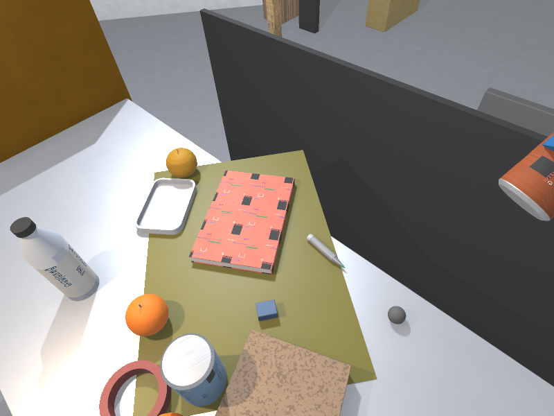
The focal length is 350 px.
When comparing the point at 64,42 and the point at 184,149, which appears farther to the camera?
the point at 64,42

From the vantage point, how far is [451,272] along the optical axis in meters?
1.055

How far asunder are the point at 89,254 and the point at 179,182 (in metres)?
0.246

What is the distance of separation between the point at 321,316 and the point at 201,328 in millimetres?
212

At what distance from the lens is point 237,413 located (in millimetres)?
492

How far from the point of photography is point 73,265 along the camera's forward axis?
605 millimetres

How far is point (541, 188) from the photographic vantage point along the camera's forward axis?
0.362m

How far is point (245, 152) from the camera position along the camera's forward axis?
1.513 metres

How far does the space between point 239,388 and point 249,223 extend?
12.53 inches

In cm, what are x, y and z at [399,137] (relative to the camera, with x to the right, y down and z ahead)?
(31.3, -17.9, 89.2)

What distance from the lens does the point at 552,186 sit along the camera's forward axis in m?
0.358

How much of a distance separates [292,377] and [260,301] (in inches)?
6.08

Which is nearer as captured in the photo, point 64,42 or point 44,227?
point 44,227

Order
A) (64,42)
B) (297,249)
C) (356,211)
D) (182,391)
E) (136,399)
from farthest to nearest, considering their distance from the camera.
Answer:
(356,211), (64,42), (297,249), (136,399), (182,391)

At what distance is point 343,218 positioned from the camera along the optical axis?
1.285 meters

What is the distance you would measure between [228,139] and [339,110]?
0.693m

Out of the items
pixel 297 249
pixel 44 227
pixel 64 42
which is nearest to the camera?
pixel 297 249

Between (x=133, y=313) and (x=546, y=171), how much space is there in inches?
23.29

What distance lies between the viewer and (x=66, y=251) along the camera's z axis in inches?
23.08

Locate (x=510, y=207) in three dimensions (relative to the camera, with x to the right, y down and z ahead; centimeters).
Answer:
(52.7, -0.1, 79.3)

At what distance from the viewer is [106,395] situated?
530mm

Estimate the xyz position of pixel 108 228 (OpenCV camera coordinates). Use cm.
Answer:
(-37.0, 4.5, 77.0)
